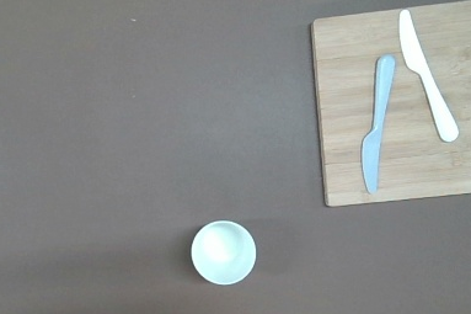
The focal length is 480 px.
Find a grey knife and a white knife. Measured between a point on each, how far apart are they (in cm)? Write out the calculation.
Grey knife: pixel (385, 65), depth ≈ 59.6 cm
White knife: pixel (410, 43), depth ≈ 59.3 cm
Gap in the image plane ≈ 4.1 cm
Depth gap = 59.6 - 59.3 = 0.3 cm
Total distance = √(gap in the image plane² + depth gap²) = √(4.1² + 0.3²) = 4.1 cm
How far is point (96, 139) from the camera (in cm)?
63.9
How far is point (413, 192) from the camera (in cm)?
61.0
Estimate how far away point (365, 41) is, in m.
0.60
